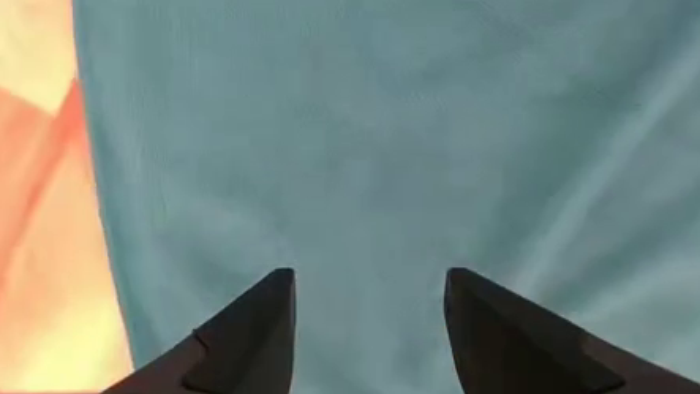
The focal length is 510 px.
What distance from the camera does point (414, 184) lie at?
19.0 cm

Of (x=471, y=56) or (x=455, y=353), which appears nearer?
(x=455, y=353)

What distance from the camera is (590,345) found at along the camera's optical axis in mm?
72

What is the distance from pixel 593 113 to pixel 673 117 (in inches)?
1.17

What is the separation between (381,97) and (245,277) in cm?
8.4

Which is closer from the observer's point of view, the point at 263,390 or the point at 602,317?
the point at 263,390

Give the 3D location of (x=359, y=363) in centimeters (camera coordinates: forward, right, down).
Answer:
(19.4, 0.3, 6.3)

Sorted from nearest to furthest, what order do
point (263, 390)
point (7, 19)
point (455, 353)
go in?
point (263, 390), point (455, 353), point (7, 19)

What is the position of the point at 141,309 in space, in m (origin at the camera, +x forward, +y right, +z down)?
(0.191, -0.080, 0.043)

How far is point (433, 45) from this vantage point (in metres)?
0.186

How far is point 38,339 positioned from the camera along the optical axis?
190mm

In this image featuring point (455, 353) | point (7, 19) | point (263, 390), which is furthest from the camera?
point (7, 19)

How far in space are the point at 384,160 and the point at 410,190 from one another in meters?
0.014

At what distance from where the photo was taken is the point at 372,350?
193 mm

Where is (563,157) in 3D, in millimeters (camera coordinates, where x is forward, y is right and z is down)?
(190, 78, -14)

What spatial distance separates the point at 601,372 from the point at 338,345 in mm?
138

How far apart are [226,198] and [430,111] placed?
81 millimetres

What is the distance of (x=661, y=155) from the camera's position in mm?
192

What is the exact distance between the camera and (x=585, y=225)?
192 millimetres

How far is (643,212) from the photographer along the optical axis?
7.59 inches

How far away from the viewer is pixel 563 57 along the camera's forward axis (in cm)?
18.8

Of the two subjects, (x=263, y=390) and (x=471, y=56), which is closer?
(x=263, y=390)

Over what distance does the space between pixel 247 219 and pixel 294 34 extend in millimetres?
70
